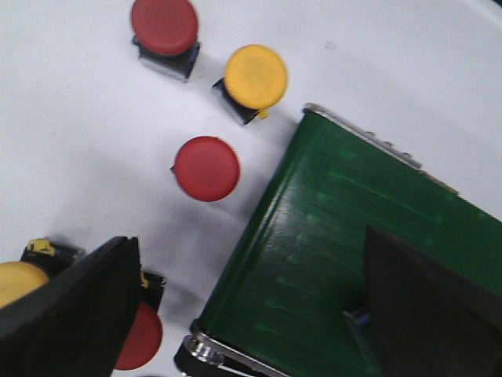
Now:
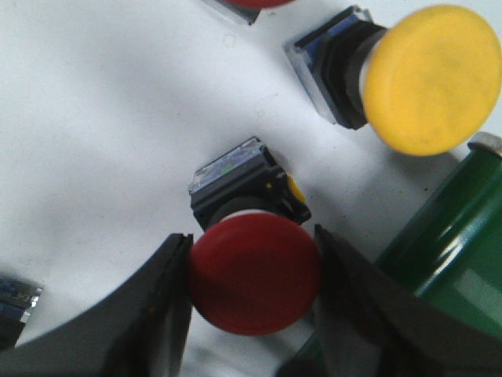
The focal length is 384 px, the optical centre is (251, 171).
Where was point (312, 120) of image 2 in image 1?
[235, 130]
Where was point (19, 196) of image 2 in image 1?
[70, 191]
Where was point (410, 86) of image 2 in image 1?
[242, 76]
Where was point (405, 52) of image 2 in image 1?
[236, 63]
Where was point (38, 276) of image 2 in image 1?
[80, 243]
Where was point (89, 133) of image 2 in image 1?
[109, 150]
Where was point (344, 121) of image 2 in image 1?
[241, 116]
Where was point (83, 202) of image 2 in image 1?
[107, 192]
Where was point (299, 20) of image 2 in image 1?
[217, 78]
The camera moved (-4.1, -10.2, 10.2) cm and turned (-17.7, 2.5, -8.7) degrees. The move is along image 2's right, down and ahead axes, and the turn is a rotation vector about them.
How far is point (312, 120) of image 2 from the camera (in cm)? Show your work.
Match in image 1: (235, 130)
Lens distortion: small
Without the rotation = (235, 130) rotated by (17.7, -2.5, 8.7) degrees = (233, -2)
Shift in y = -2 - 120 = -122 px
Pixels from centre = -2 - 171 = -173 px
Depth = (focal length × move down - pixels from centre × move ahead) / shift = (384 × (-10.2) - (-173) × 10.2) / (-122) = (-3916.8 - (-1764.6)) / (-122) = -2152.2 / (-122) = 17.6 cm
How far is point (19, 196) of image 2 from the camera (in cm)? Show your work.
Match in image 1: (70, 191)
Lens distortion: small
Without the rotation = (70, 191) rotated by (17.7, -2.5, 8.7) degrees = (49, 38)
Shift in y = 38 - 196 = -158 px
Pixels from centre = 38 - 171 = -133 px
Depth = (focal length × move down - pixels from centre × move ahead) / shift = (384 × (-10.2) - (-133) × 10.2) / (-158) = (-3916.8 - (-1356.6)) / (-158) = -2560.2 / (-158) = 16.2 cm
